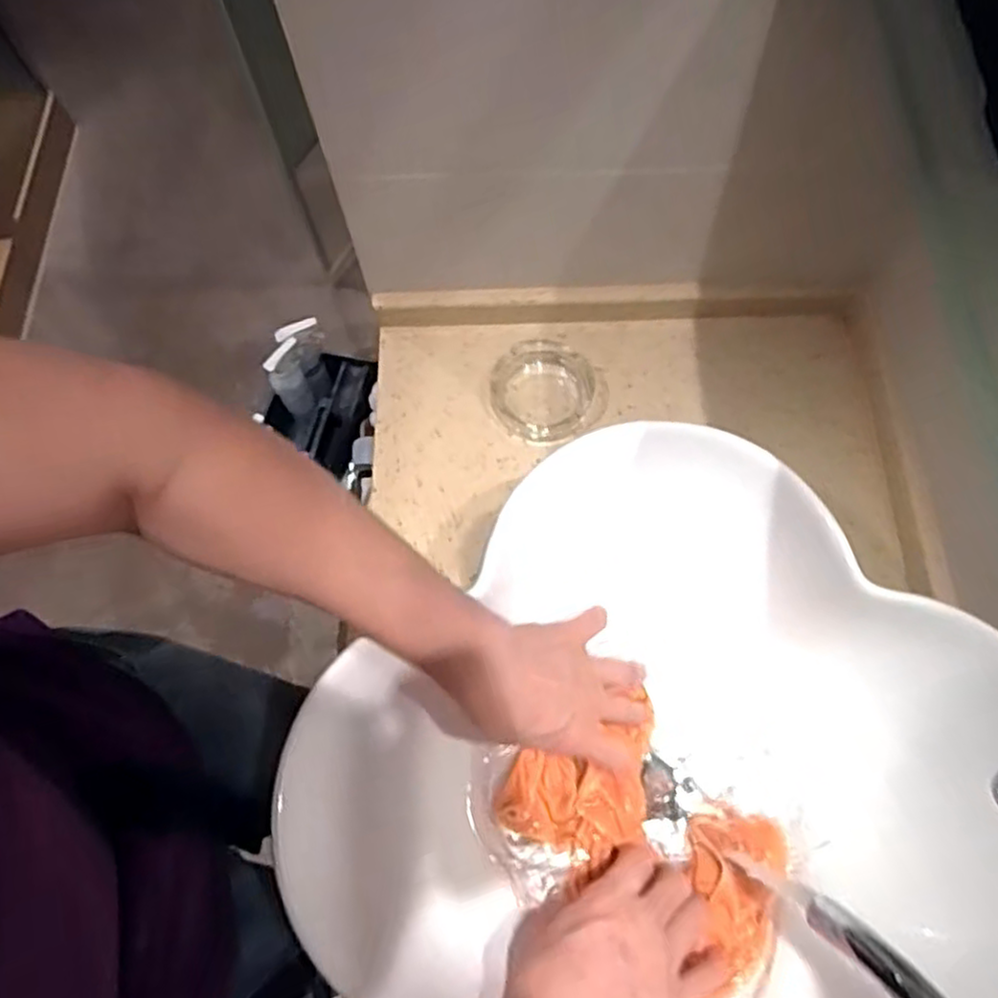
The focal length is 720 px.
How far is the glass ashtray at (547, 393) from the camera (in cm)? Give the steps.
Endpoints: (488, 393), (606, 393)
True size: about 12.4 cm
Size in pixels = 606 - 488 = 118 px
Depth = focal length * true size / size in pixels = 720 * 12.4 / 118 = 75.7 cm
